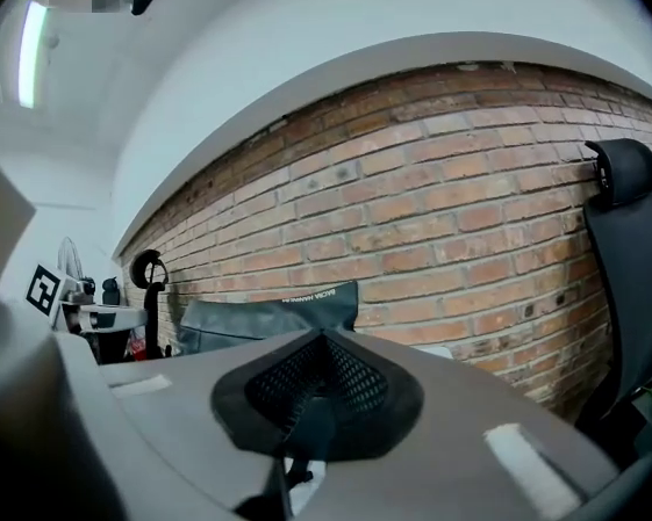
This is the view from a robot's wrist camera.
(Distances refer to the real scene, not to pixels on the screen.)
* **range point [316, 134] to point [251, 101]:** 19.7 cm
* **depth reading for point [359, 248]:** 40.4 cm
* **point [460, 225] distance to camera:** 31.6 cm
* **nearest pick (point [429, 211], point [316, 134]):** point [429, 211]
